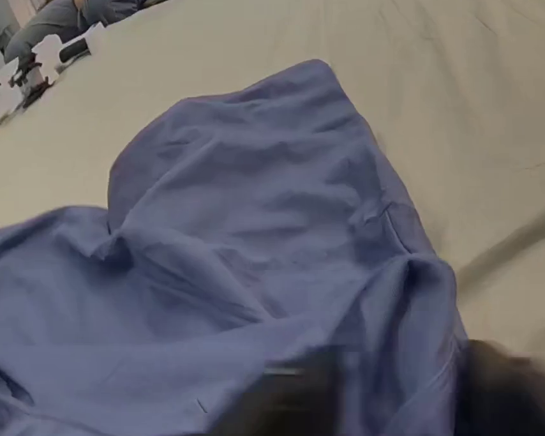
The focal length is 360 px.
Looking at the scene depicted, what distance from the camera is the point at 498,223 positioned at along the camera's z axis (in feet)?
0.500

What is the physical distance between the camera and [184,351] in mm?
214

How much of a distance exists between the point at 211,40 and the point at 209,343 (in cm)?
38.2

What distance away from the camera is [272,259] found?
23.4 cm

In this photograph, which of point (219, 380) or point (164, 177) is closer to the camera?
point (219, 380)

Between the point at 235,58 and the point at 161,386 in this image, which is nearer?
the point at 161,386

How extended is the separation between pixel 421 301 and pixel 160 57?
1.550ft

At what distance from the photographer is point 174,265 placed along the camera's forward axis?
9.62 inches

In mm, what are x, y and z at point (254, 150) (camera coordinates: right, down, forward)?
(-15, -51, 283)

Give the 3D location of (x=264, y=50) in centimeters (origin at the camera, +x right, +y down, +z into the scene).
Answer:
(-1.7, -17.4, 36.5)

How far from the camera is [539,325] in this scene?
11.8 cm

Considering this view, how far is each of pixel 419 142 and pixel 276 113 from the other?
0.110m

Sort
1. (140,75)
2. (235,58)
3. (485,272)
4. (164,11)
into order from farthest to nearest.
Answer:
(164,11) → (140,75) → (235,58) → (485,272)

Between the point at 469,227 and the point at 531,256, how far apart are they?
35 mm

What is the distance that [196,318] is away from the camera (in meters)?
0.232

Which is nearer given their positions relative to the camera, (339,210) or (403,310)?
(403,310)

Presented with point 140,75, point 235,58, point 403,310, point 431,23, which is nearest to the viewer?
point 403,310

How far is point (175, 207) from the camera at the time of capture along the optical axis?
281 mm

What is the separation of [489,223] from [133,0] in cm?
119.0

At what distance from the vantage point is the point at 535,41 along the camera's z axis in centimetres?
22.5

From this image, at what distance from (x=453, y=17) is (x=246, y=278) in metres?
0.307

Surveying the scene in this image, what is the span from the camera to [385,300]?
0.552ft

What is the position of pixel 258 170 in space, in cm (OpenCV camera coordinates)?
(-1.2, -3.6, 28.4)
